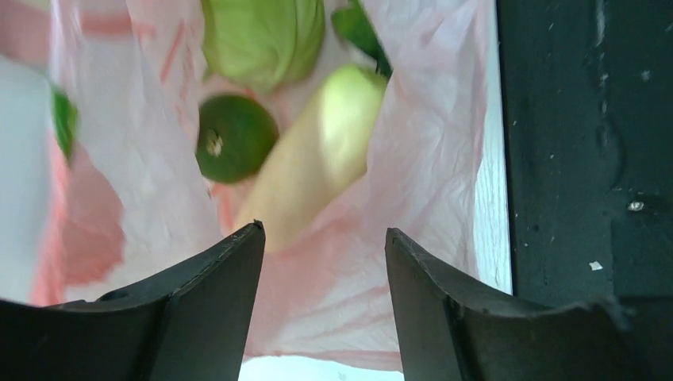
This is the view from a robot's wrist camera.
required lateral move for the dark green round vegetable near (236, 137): left
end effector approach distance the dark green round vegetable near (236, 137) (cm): 12
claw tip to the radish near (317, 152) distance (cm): 10
